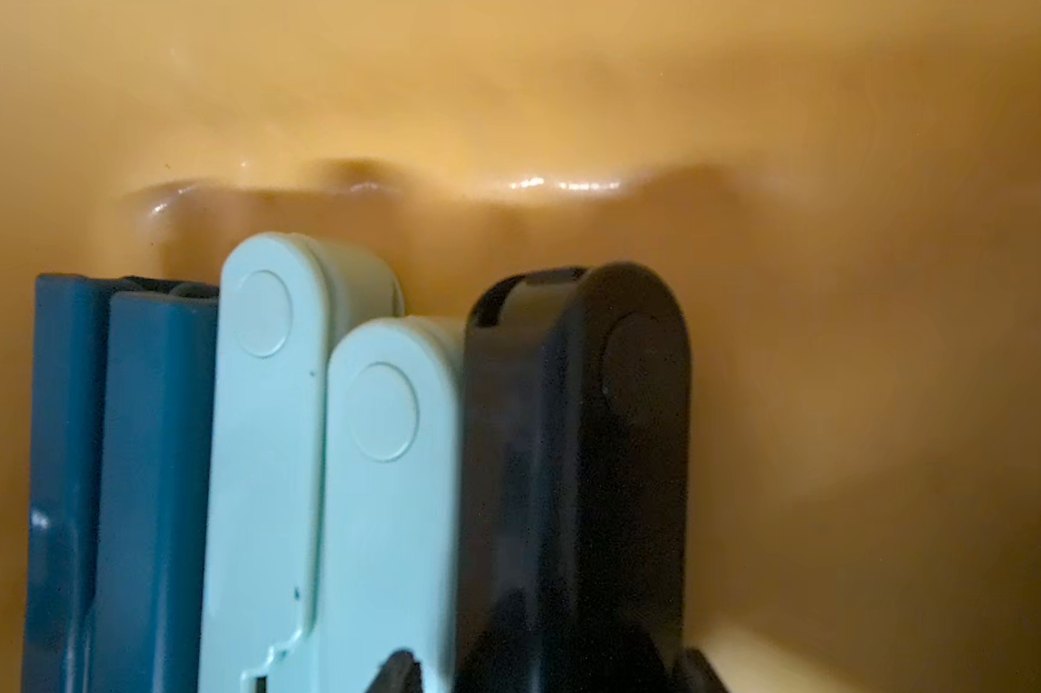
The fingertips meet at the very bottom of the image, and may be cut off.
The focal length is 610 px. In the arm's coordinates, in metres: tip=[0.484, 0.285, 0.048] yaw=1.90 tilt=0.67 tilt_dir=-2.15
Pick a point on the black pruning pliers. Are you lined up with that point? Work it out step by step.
Black pruning pliers: pixel (572, 457)
Going straight down, the gripper lands at: (547, 681)
Gap right in the picture ≈ 0.009 m
Gap up in the picture ≈ 0.034 m
Picture right, in the arm's axes = (cos(yaw), sin(yaw)) = (cos(1.90), sin(1.90)) = (-0.323, 0.946)
Picture up, in the arm's axes = (-sin(yaw), cos(yaw)) = (-0.946, -0.323)
Move = gap right × picture right + gap up × picture up = 0.009 × (-0.323, 0.946) + 0.034 × (-0.946, -0.323) = (-0.035, -0.002) m
Target = tip + move = (0.484, 0.285) + (-0.035, -0.002) = (0.449, 0.283) m
Length of the move = √((-0.035)² + (-0.002)²) = 0.035 m
Lined up (within 0.02 m)? 0.035 ≥ 0.02, so no
